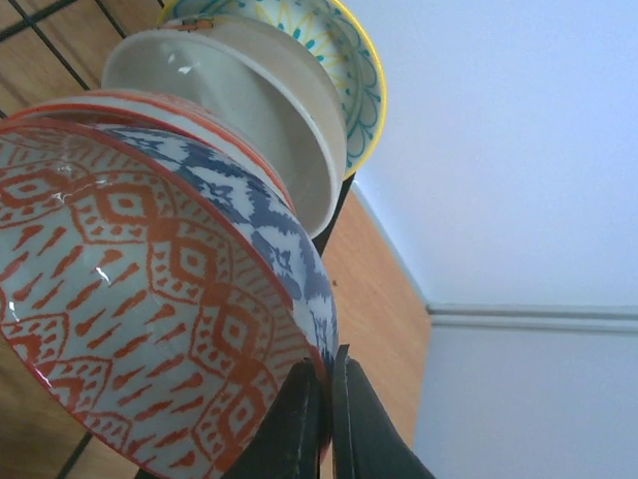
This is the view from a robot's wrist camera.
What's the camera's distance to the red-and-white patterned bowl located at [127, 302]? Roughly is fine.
0.14 metres

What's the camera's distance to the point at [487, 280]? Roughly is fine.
0.54 metres

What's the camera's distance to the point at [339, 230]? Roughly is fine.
0.40 metres

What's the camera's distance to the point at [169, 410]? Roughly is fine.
0.13 metres

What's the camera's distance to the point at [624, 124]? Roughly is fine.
0.31 metres

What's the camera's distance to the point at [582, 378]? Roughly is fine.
0.50 metres

